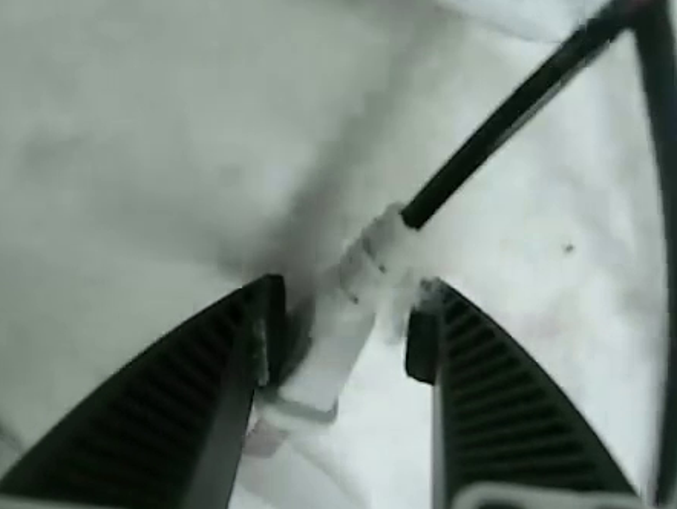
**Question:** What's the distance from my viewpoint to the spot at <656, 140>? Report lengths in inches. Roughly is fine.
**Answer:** The spot at <656, 140> has a depth from the camera of 4 in.

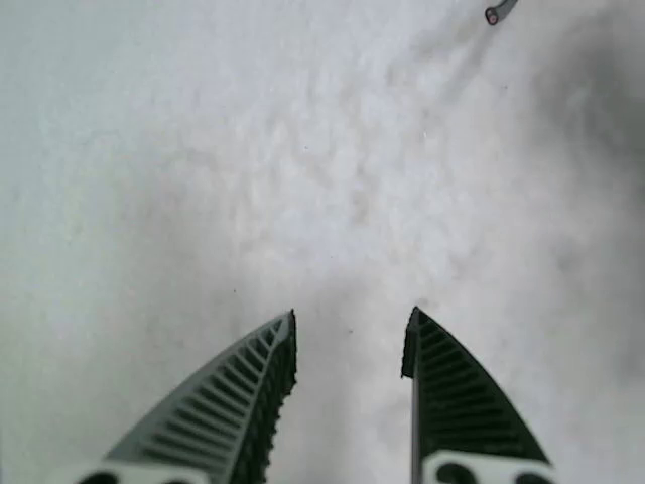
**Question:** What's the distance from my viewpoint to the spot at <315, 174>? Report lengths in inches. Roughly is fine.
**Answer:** The spot at <315, 174> has a depth from the camera of 7 in.

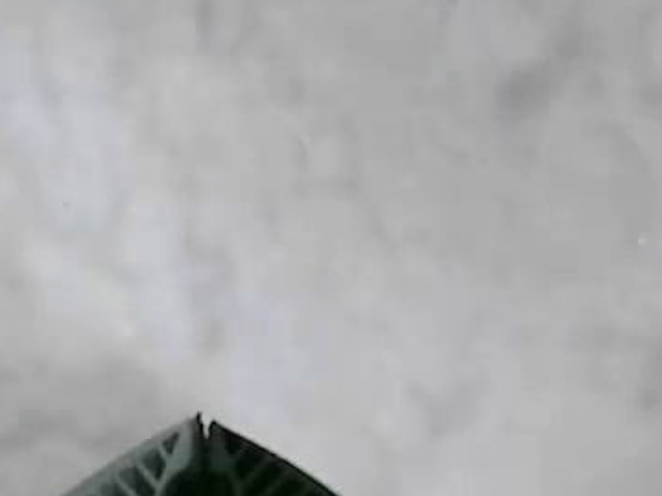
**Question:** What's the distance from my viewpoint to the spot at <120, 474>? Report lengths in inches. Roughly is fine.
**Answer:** The spot at <120, 474> has a depth from the camera of 4 in.

